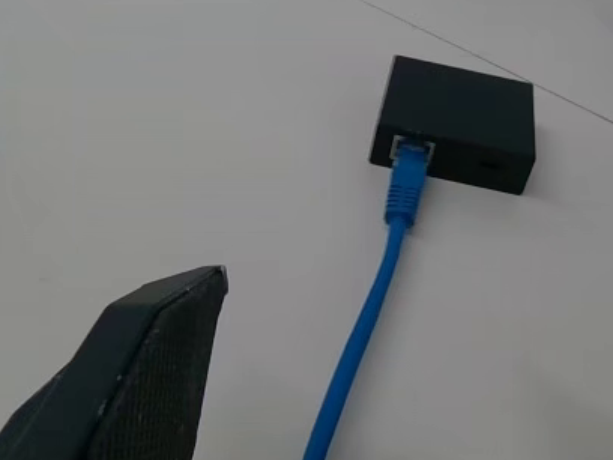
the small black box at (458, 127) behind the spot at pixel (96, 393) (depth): 13.9 cm
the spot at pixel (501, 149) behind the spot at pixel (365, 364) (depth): 4.3 cm
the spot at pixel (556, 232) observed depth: 19.7 cm
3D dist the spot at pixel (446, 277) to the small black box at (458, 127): 5.7 cm
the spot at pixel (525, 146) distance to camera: 19.9 cm
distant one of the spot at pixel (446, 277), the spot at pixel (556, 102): The spot at pixel (556, 102)
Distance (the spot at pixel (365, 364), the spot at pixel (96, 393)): 9.9 cm
